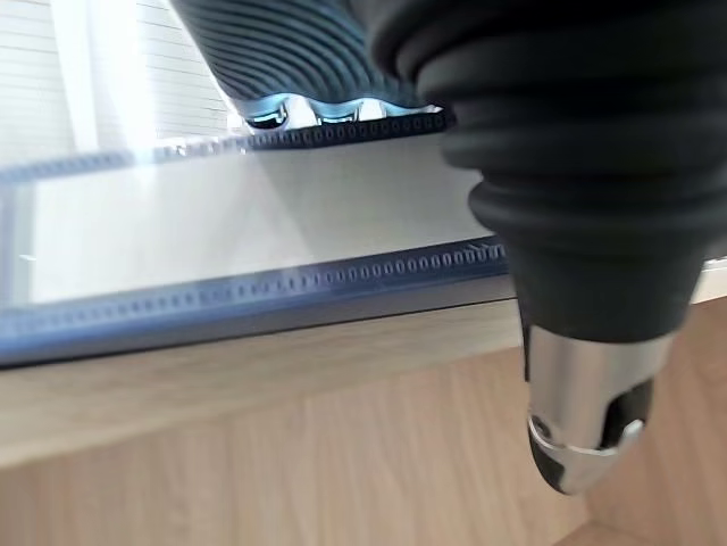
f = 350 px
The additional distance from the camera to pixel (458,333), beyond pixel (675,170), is 6.5 cm.
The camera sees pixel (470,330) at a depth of 11.0 cm.
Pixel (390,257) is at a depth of 9.6 cm.
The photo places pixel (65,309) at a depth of 8.8 cm.
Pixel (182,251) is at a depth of 9.5 cm.
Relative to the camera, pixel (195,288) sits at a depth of 9.1 cm.
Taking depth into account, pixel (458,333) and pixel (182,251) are 8.2 cm apart.
